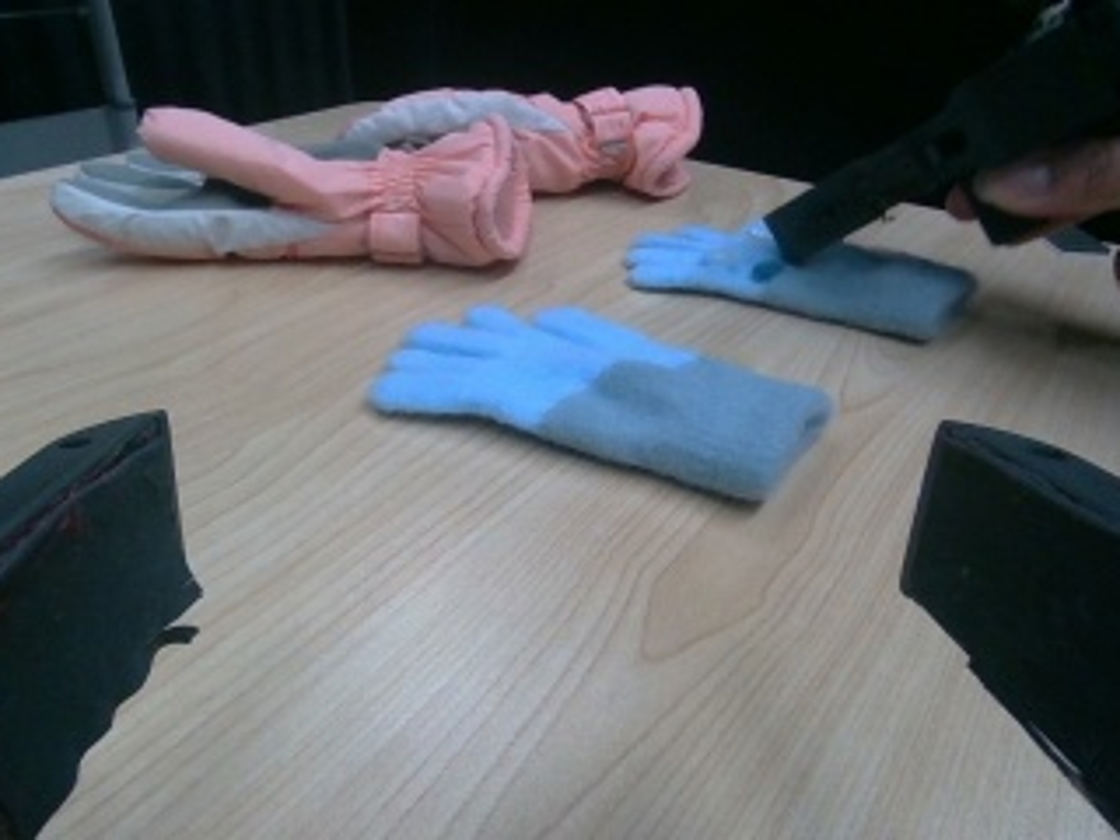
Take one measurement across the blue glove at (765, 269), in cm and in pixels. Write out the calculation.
Real size ~ 13.2 cm
Opposite edges: (636, 245), (963, 306)
Size in the image = sqrt((963 - 636)**2 + (306 - 245)**2) = 333 px
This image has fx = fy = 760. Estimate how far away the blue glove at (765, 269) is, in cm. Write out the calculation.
Depth = focal length * real size / size in the image = 760 * 13.2 / 333 = 30.1 cm
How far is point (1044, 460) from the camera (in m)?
0.08
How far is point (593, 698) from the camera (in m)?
0.15
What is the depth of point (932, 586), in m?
0.09
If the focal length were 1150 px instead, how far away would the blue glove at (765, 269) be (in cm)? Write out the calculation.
Depth = focal length * real size / size in the image = 1150 * 13.2 / 333 = 45.6 cm
